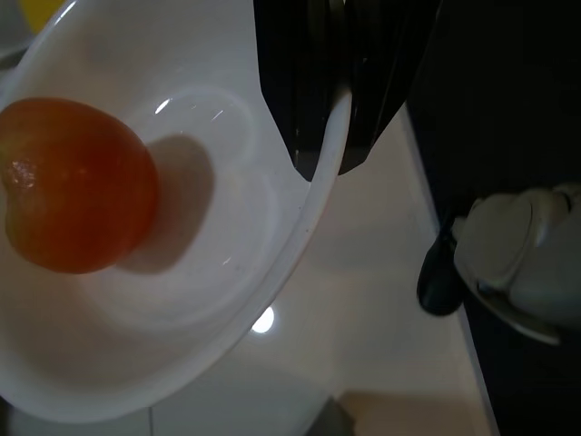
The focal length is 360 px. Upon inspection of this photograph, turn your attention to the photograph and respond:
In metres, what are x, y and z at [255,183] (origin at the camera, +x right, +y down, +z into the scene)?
(-0.013, -0.015, 0.132)

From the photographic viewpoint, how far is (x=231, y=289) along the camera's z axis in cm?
12.4

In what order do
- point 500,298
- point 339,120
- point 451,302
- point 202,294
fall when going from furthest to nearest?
point 451,302, point 500,298, point 202,294, point 339,120

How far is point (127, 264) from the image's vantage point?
5.58 inches

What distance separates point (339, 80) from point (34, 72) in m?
0.165

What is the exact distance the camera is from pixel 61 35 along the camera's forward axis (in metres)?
0.155

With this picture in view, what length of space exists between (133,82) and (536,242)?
0.287 m

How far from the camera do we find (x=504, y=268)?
0.292 metres

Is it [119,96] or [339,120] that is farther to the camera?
[119,96]

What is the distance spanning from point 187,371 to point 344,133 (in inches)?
2.46

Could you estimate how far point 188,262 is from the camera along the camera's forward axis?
5.41 inches

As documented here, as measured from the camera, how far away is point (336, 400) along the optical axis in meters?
0.590

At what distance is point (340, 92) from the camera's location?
0.072 meters

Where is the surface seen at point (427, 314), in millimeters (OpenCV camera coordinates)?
(226, 150, 595)

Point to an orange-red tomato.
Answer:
[73, 186]

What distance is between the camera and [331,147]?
7.2 centimetres

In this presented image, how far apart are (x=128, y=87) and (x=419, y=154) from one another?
1.902 feet

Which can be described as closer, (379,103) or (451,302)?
(379,103)

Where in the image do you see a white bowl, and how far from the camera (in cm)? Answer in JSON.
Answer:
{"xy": [181, 301], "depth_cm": 13.2}
